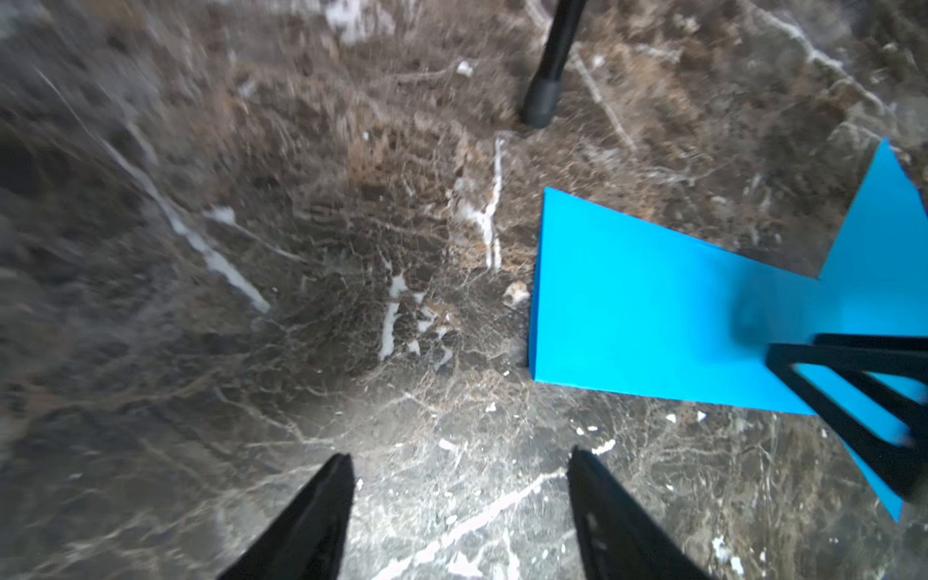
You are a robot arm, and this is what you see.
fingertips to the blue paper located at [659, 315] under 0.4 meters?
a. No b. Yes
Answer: b. Yes
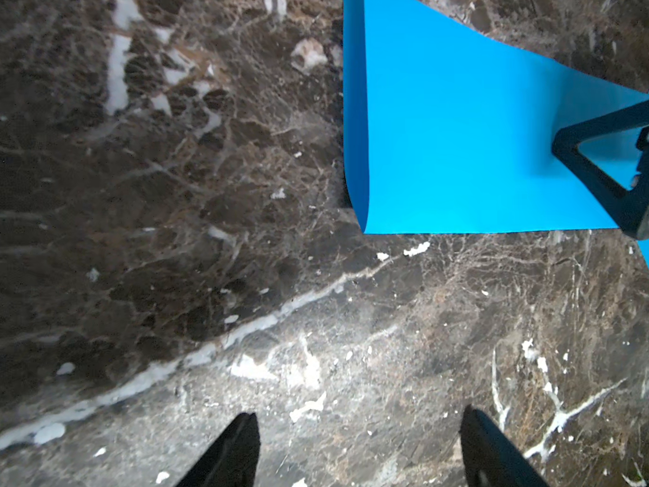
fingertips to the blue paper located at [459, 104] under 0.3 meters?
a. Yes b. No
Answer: a. Yes
